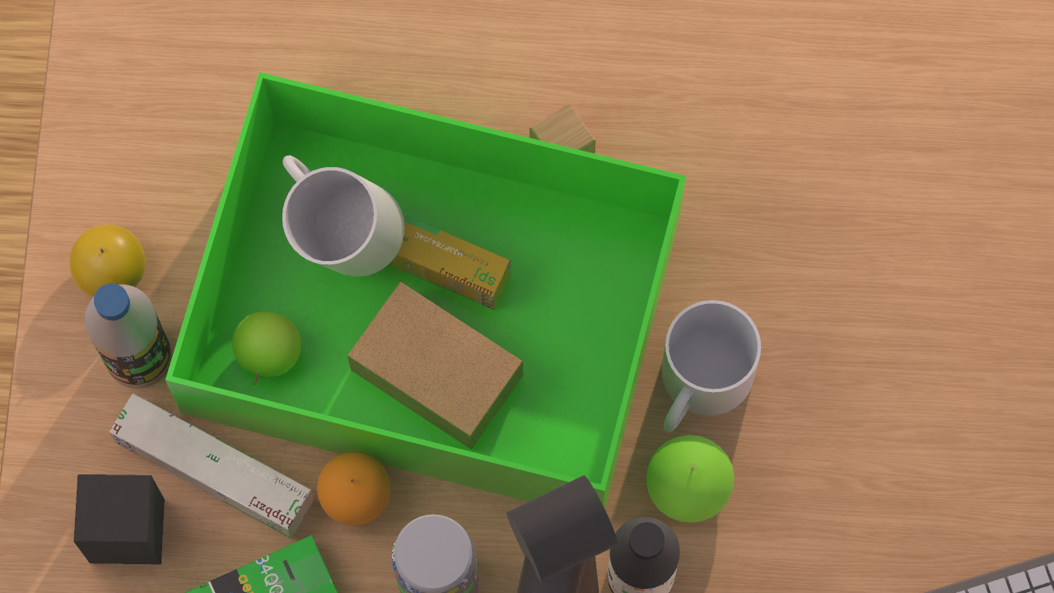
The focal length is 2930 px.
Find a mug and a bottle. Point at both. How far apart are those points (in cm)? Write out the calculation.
Mug: pixel (709, 360), depth: about 271.3 cm
Bottle: pixel (128, 335), depth: about 257.7 cm
Offset across the image: about 51.9 cm
Depth offset = 271.3 - 257.7 = 13.6 cm
Total distance = sqrt(offset across the image^2 + depth offset^2) = sqrt(51.9^2 + 13.6^2) = 53.7 cm
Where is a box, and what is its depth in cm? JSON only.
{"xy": [118, 519], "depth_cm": 257.6}
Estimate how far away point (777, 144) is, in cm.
277.7
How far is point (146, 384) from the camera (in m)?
2.702
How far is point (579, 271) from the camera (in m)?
2.739
